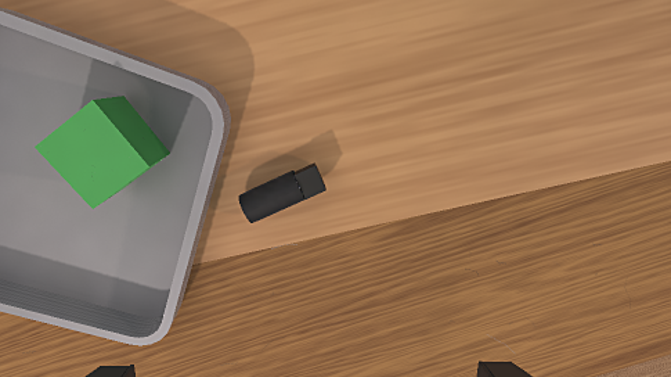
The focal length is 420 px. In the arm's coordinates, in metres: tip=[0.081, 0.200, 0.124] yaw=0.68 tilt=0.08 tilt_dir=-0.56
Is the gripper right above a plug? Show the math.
Plug: at (281, 193)
Going straight down, the gripper lands at: (300, 199)
Offset right in the image ≈ -0.011 m
Offset up in the image ≈ 0.009 m
Image right, in the arm's axes = (cos(yaw), sin(yaw)) = (cos(0.68), sin(0.68)) = (0.778, 0.629)
Image up, in the arm's axes = (-sin(yaw), cos(yaw)) = (-0.629, 0.778)
Move = offset right * image right + offset up * image up = -0.011 * (0.778, 0.629) + 0.009 * (-0.629, 0.778) = (-0.014, 0.000) m
New position = tip + move = (0.081, 0.200) + (-0.014, 0.000) = (0.067, 0.200) m
Distance to move = sqrt((-0.014)^2 + 0.000^2) = 0.014 m
Lined up (within 0.02 m)? 0.014 < 0.02, so yes
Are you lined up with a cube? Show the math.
Cube: at (103, 148)
Going straight down, the gripper lands at: (300, 199)
Offset right in the image ≈ -0.093 m
Offset up in the image ≈ 0.036 m
Image right, in the arm's axes = (cos(yaw), sin(yaw)) = (cos(0.68), sin(0.68)) = (0.778, 0.629)
Image up, in the arm's axes = (-sin(yaw), cos(yaw)) = (-0.629, 0.778)
Move = offset right * image right + offset up * image up = -0.093 * (0.778, 0.629) + 0.036 * (-0.629, 0.778) = (-0.095, -0.030) m
New position = tip + move = (0.081, 0.200) + (-0.095, -0.030) = (-0.014, 0.170) m
Distance to move = sqrt((-0.095)^2 + (-0.030)^2) = 0.100 m
Lined up (within 0.02 m)? 0.100 >= 0.02, so no
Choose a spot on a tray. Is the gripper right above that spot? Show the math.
Tray: at (39, 215)
Going straight down, the gripper lands at: (300, 199)
Offset right in the image ≈ -0.153 m
Offset up in the image ≈ -0.008 m
Image right, in the arm's axes = (cos(yaw), sin(yaw)) = (cos(0.68), sin(0.68)) = (0.778, 0.629)
Image up, in the arm's axes = (-sin(yaw), cos(yaw)) = (-0.629, 0.778)
Move = offset right * image right + offset up * image up = -0.153 * (0.778, 0.629) + (-0.008) * (-0.629, 0.778) = (-0.114, -0.102) m
New position = tip + move = (0.081, 0.200) + (-0.114, -0.102) = (-0.033, 0.098) m
Distance to move = sqrt((-0.114)^2 + (-0.102)^2) = 0.153 m
Lined up (within 0.02 m)? 0.153 >= 0.02, so no
